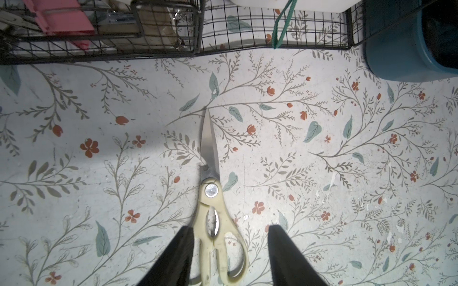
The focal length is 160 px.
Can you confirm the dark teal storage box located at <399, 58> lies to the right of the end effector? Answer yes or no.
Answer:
Yes
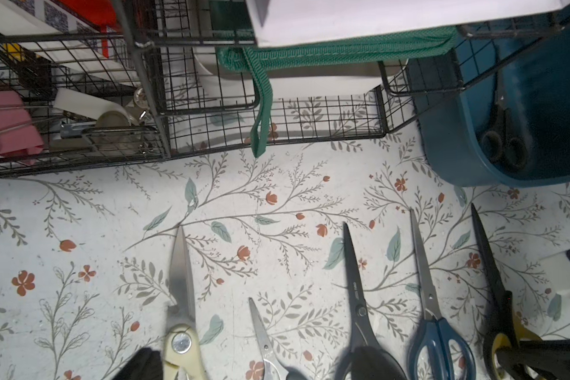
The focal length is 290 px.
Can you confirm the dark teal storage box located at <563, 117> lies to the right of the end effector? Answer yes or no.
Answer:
Yes
